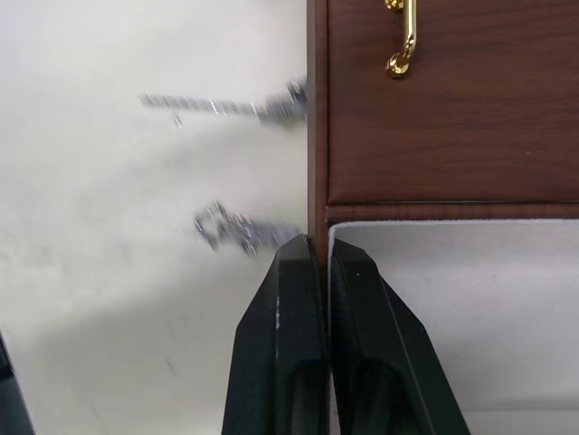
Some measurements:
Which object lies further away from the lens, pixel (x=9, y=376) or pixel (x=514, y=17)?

Probably pixel (x=9, y=376).

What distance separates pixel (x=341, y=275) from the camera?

Depth: 73 millimeters.

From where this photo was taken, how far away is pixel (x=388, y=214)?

Roughly 78 millimeters from the viewpoint.

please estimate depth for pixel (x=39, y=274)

Close to 180 millimeters.

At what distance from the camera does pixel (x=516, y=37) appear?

It's roughly 86 millimeters from the lens.

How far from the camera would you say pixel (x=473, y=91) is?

Its depth is about 85 millimeters.

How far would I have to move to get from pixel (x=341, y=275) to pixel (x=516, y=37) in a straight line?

73 millimeters or so.

